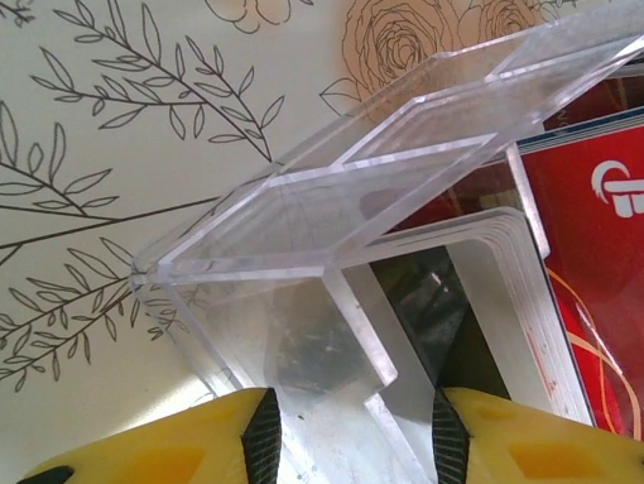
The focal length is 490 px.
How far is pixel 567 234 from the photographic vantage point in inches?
3.25

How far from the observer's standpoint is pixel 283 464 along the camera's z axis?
0.391ft

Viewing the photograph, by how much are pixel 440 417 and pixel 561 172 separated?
46 mm

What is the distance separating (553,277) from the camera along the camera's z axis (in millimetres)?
88

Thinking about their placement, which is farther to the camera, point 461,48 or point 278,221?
point 461,48

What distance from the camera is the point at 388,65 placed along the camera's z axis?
0.121 m

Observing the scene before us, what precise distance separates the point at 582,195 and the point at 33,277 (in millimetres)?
94

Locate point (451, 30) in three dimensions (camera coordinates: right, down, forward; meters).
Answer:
(0.035, -0.057, 0.130)

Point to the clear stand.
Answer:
(355, 178)

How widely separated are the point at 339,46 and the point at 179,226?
0.055m

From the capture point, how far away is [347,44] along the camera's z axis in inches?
4.48

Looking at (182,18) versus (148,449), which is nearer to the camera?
(148,449)

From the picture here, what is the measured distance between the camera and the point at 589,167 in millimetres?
74

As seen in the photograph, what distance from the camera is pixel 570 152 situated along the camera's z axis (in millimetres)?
74

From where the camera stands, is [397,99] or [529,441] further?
[397,99]

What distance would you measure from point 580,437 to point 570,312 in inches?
1.19

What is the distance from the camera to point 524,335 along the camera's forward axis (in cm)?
7.8

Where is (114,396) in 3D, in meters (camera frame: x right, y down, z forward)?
(-0.040, 0.030, 0.097)
